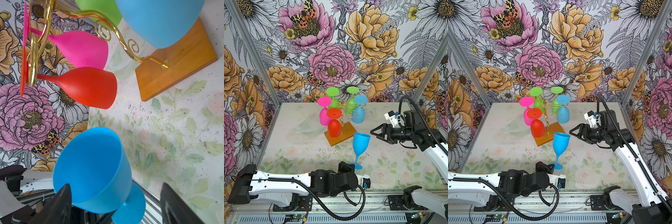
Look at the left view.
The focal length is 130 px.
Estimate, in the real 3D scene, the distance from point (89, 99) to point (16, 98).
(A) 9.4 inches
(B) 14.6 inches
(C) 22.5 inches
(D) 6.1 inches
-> C
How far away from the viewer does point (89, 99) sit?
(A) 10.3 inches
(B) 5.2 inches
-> A
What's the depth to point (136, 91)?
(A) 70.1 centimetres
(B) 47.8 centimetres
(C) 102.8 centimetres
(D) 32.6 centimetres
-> B
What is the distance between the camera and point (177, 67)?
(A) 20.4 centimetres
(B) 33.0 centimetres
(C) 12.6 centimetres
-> B
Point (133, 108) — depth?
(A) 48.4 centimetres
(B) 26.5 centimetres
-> A
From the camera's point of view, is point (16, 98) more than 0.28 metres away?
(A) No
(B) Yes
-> B
